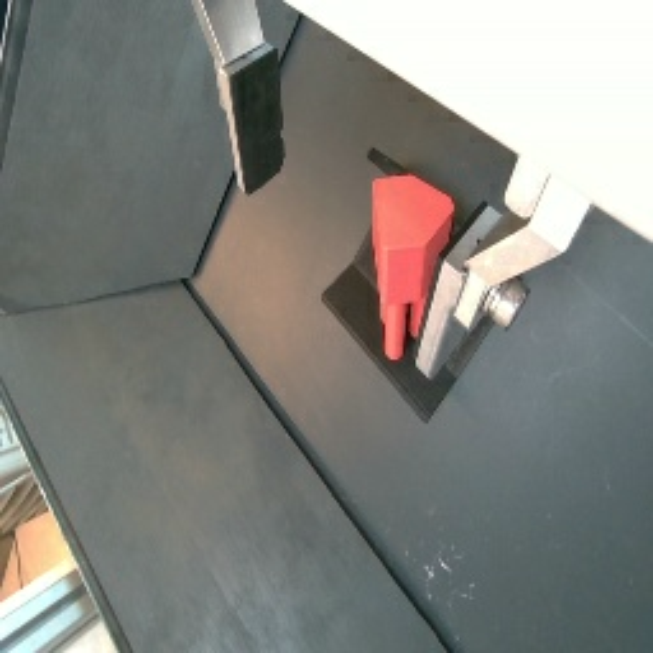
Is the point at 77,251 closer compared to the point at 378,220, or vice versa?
the point at 378,220

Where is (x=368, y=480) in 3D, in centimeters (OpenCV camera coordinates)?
(4.7, 11.1, 38.2)

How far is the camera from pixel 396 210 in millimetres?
255

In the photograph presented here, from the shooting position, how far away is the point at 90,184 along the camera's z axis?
16.18 inches

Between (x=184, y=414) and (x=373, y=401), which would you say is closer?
(x=373, y=401)

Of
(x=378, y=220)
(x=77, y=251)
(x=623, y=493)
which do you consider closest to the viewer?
(x=378, y=220)

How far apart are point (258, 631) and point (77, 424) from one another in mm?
242

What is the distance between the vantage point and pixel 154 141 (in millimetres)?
400

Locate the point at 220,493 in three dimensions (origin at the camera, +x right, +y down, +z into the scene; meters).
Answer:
(-0.097, 0.123, 0.390)

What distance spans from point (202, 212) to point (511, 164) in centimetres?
30.5

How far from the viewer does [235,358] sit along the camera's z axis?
455mm

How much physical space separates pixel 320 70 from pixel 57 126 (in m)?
0.26

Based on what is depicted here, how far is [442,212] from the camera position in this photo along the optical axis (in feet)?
0.82

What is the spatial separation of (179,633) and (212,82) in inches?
15.05

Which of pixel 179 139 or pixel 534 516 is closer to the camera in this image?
pixel 534 516

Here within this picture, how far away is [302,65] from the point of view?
380mm

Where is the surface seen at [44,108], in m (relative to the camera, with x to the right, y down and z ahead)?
(-0.263, -0.157, 0.378)

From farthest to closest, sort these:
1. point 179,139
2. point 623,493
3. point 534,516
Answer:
point 179,139 > point 534,516 > point 623,493

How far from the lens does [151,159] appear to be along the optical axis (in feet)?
1.33

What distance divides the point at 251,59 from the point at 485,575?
1.129ft

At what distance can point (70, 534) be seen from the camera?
38.2 centimetres

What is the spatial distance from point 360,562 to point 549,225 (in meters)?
0.34

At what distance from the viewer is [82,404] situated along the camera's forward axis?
419mm
